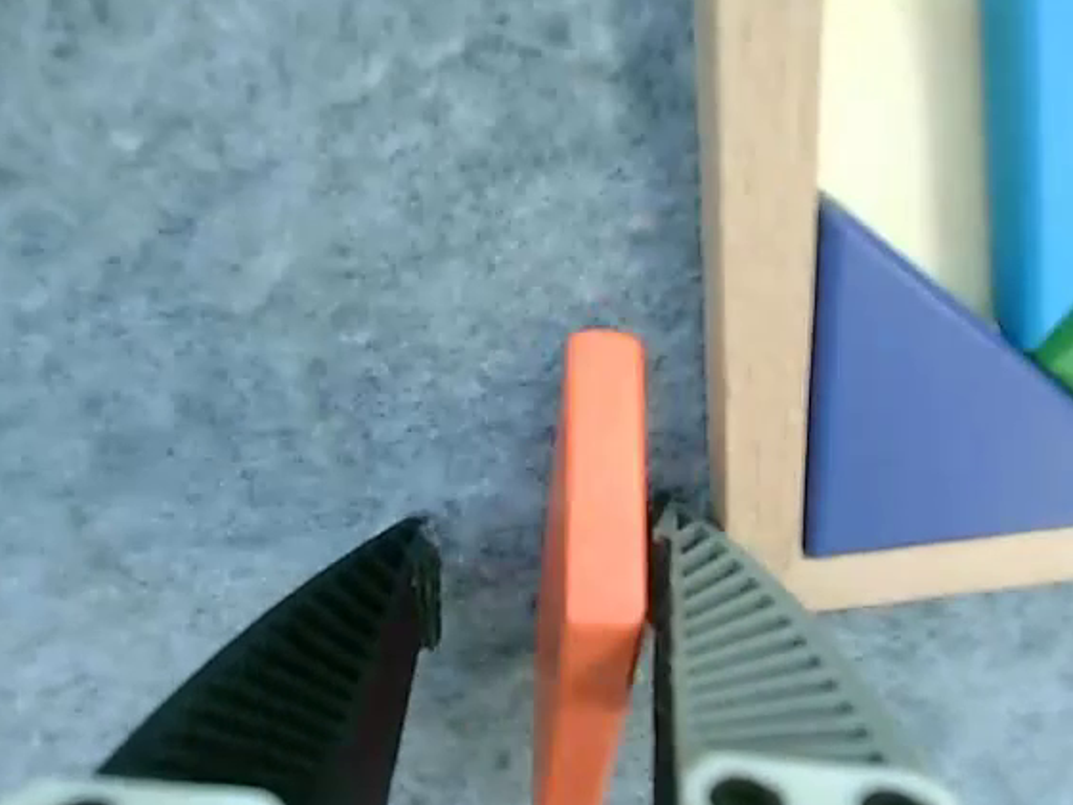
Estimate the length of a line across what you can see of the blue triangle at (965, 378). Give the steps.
Actual size ≈ 2.7 cm
Edges: (811, 378), (1049, 378)
Size in pixels = 1049 - 811 = 238 px
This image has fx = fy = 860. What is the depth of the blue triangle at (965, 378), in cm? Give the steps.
Depth = focal length * actual size / size in pixels = 860 * 2.7 / 238 = 9.8 cm
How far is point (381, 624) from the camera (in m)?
0.104
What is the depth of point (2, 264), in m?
0.100
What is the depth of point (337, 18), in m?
0.087
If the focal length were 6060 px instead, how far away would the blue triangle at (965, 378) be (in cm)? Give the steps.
Depth = focal length * actual size / size in pixels = 6060 * 2.7 / 238 = 68.7 cm
